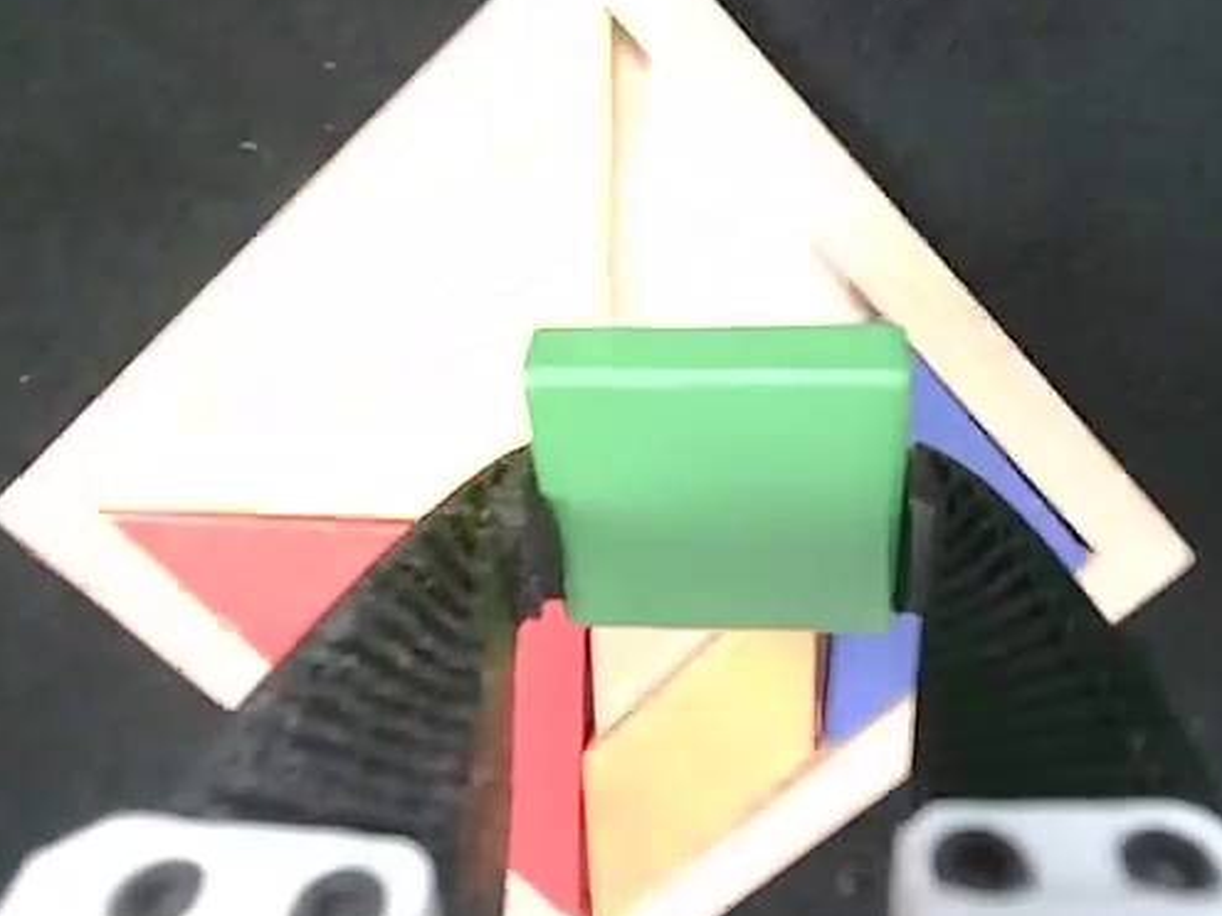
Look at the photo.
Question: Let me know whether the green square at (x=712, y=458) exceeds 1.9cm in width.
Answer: yes

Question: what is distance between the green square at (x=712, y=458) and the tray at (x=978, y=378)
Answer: roughly 5.9cm

